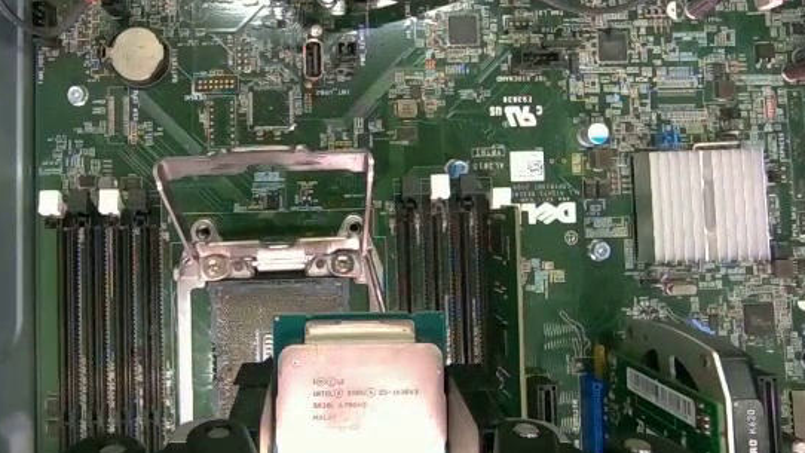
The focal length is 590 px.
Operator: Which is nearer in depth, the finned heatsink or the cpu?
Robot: The cpu.
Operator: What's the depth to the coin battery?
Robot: ~21.6 cm.
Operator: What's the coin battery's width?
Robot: ~2.3 cm.
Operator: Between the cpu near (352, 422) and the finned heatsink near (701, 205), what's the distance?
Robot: ~15.8 cm.
